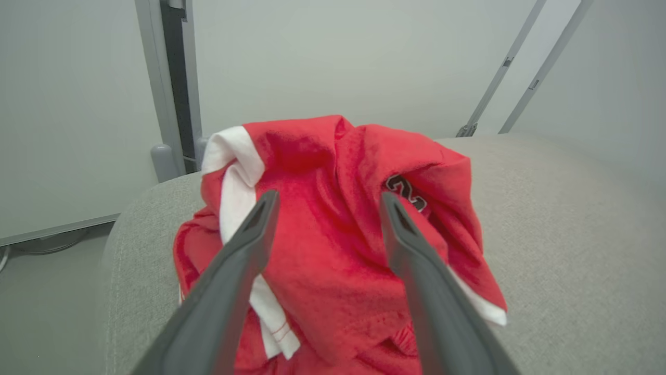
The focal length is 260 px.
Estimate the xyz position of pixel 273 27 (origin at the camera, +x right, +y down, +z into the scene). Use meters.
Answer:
(-0.107, -0.301, 0.476)

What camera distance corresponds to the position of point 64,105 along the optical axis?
38.4cm

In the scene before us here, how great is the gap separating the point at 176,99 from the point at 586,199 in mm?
765

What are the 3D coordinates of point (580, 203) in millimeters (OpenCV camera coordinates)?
(419, 30, 405)

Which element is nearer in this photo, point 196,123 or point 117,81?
point 117,81

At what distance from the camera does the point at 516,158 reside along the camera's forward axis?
501 mm

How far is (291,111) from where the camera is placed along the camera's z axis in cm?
61.7

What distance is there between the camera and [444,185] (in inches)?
5.54

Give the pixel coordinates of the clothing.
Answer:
[333, 245]

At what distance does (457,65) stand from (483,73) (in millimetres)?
180

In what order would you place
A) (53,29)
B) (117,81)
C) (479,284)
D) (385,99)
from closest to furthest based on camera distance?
1. (479,284)
2. (53,29)
3. (117,81)
4. (385,99)

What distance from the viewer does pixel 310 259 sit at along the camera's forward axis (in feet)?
0.438

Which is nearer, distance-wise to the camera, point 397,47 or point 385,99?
point 397,47

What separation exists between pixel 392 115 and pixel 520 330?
2.279ft

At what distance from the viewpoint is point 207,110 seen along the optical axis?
1.695 feet

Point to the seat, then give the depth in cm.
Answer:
[572, 218], 36.1 cm

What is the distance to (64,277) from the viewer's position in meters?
0.495

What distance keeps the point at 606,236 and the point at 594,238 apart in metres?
0.036

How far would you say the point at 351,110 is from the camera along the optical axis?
0.709 metres
